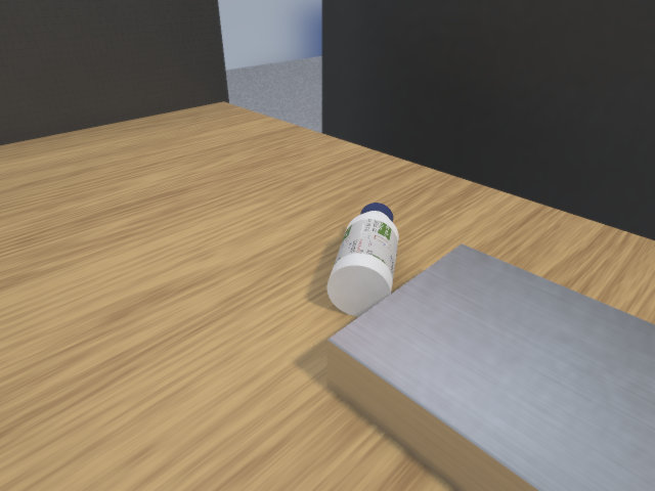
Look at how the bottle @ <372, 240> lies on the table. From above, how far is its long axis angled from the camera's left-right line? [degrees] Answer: 78°
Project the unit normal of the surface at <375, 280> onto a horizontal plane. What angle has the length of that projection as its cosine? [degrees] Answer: 0°
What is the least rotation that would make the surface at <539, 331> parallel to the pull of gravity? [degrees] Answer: 90°
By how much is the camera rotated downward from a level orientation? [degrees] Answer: 32°
